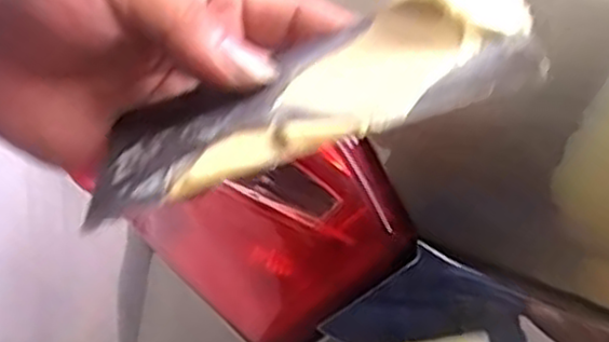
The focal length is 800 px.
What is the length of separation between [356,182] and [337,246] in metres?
0.031

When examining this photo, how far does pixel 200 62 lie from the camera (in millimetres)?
247

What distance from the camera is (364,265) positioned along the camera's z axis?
32.8 centimetres

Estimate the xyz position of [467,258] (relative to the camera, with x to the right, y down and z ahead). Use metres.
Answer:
(0.060, 0.033, 0.294)

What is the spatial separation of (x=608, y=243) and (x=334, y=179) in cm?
11.7

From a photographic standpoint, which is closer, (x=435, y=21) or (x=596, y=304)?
(x=435, y=21)

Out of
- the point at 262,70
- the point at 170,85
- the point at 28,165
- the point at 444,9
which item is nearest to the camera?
the point at 444,9

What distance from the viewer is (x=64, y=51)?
0.260 m

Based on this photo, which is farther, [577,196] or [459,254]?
[459,254]

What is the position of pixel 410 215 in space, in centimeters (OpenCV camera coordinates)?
(4.2, 1.8, 31.4)

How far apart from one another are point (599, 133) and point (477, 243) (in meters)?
0.059

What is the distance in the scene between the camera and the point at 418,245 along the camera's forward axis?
12.13 inches

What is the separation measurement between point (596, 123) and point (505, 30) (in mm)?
61

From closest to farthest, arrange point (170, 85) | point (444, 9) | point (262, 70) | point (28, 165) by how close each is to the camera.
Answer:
point (444, 9), point (262, 70), point (170, 85), point (28, 165)

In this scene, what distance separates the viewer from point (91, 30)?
0.250m

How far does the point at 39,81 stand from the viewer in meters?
0.265

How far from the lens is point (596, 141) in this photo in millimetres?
262

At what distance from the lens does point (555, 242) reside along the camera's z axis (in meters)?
0.270

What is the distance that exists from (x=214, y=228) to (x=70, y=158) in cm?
29.2

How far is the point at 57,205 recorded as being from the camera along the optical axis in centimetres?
155.6

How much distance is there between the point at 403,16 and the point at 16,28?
124mm

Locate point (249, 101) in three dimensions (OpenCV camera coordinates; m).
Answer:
(-0.016, -0.021, 0.242)
